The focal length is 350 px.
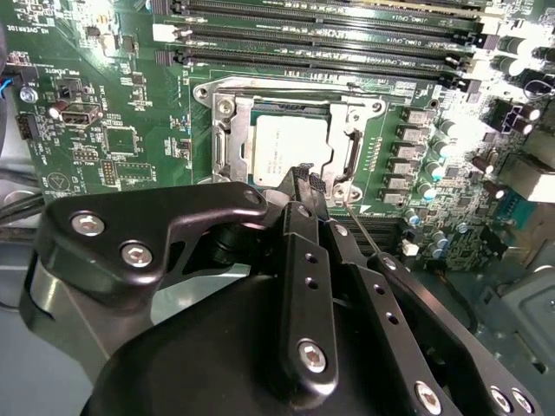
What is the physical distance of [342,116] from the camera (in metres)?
0.18

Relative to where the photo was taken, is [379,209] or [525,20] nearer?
[525,20]

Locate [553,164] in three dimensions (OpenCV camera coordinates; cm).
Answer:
(15.1, -2.2, 18.5)

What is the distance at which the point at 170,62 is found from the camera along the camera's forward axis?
15.2cm

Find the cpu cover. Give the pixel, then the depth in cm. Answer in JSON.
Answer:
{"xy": [226, 143], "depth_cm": 18.8}

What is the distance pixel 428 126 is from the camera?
19.6 cm

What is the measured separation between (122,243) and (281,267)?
40 mm

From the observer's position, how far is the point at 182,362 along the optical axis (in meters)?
0.06

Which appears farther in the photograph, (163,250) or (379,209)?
(379,209)

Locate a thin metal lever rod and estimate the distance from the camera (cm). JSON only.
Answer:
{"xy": [362, 225], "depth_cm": 22.9}

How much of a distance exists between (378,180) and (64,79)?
181mm

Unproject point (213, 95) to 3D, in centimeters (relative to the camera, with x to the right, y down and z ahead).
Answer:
(-3.2, -5.6, 17.4)

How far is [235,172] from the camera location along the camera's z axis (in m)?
0.20

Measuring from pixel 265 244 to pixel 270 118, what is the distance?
87mm

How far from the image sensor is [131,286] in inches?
2.64

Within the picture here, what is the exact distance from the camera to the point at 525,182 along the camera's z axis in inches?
7.68

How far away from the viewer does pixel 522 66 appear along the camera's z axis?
0.569 ft

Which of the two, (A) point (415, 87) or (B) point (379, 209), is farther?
(B) point (379, 209)

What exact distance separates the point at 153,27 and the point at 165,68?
2.7cm
